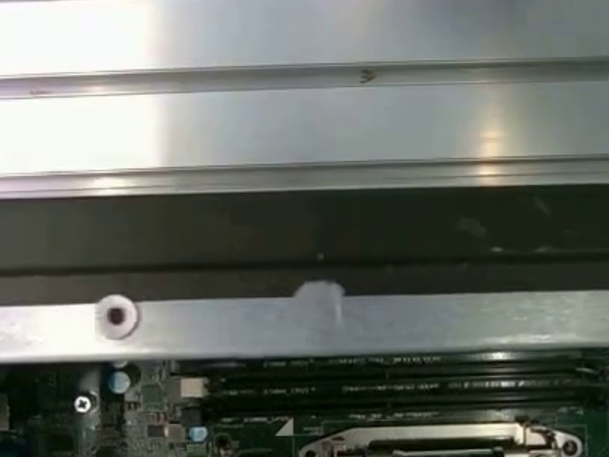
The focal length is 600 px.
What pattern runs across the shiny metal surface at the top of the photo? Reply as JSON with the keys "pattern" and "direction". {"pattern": "parallel grooves", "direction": "horizontal"}
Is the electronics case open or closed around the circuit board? Open
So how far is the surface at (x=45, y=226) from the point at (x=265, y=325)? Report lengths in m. A straight line from the surface at (x=45, y=226) to the point at (x=265, y=325) would be 0.027 meters long.
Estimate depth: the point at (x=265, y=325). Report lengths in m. The depth of the point at (x=265, y=325) is 0.066 meters.
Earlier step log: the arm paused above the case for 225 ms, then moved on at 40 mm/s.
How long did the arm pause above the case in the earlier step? The arm paused above the case for 225 ms.
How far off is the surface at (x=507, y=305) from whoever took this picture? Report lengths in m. The depth of the surface at (x=507, y=305) is 0.069 meters.
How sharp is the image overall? Slightly blurry
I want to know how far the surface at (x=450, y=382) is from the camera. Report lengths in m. The surface at (x=450, y=382) sits 0.215 meters from the camera.
